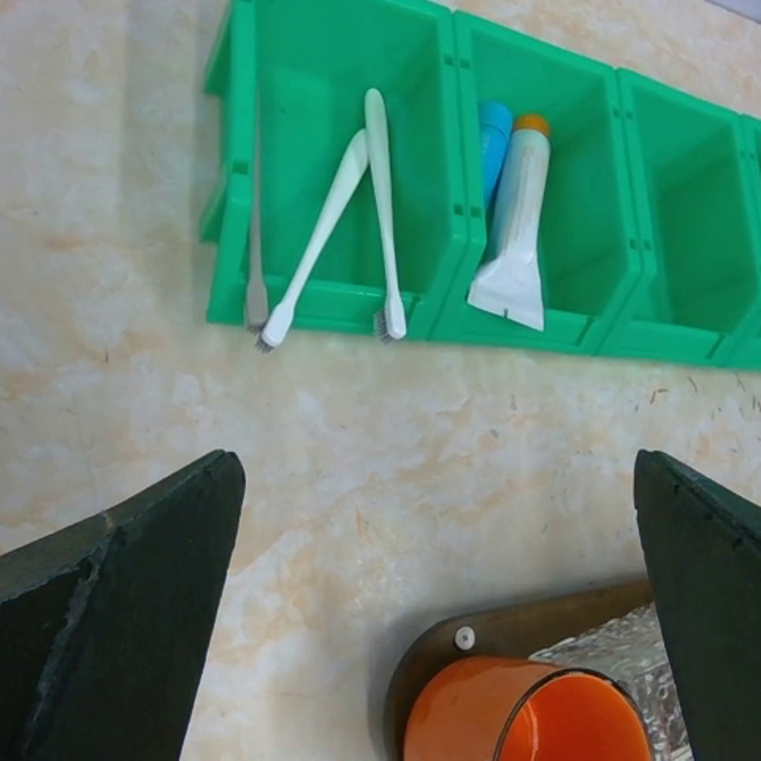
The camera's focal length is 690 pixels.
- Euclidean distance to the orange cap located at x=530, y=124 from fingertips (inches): 14.5
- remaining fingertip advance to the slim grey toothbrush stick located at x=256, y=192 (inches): 7.3
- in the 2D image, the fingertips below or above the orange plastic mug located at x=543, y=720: above
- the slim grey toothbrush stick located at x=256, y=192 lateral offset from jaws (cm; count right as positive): -8.2
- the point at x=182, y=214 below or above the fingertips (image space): above
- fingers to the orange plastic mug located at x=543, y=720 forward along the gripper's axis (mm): 10
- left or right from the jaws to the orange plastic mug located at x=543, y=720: right
